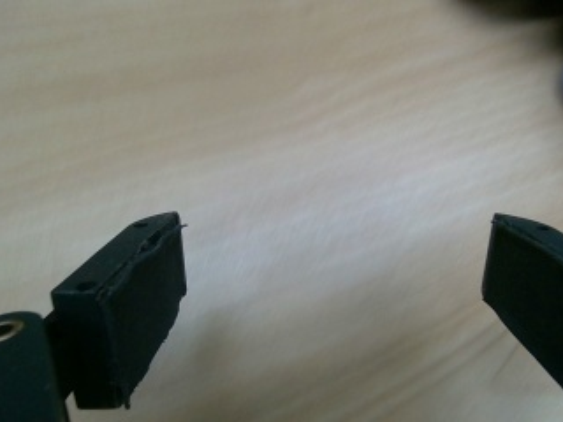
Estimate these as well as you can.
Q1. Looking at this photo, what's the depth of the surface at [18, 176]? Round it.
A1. 6 inches.

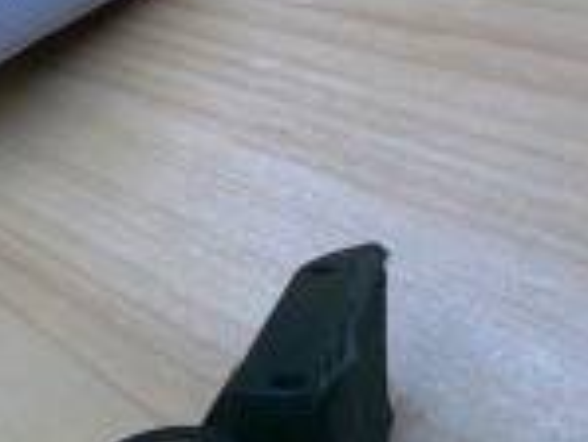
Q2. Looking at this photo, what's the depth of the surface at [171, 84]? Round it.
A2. 6 inches.

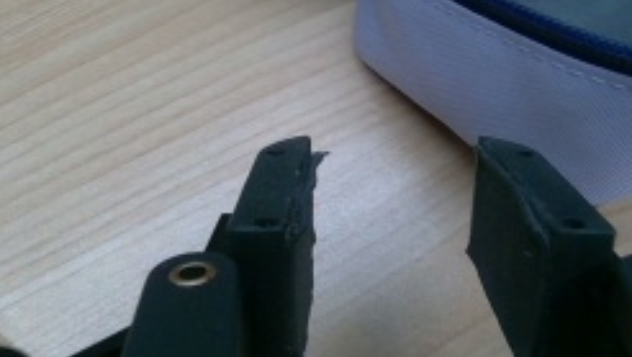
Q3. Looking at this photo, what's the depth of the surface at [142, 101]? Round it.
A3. 7 inches.

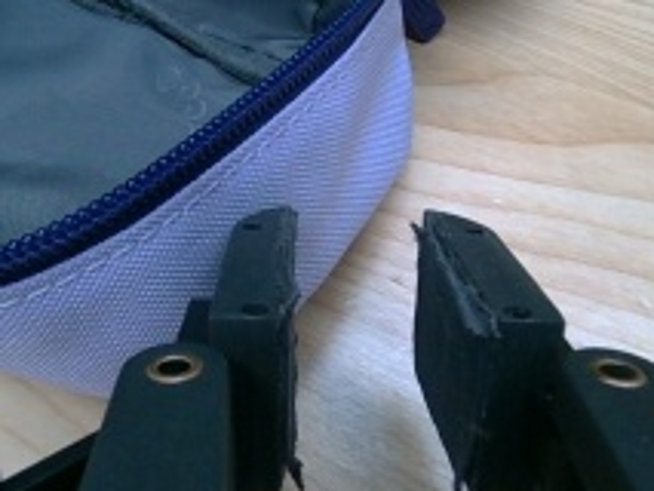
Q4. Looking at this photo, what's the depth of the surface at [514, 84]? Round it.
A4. 7 inches.

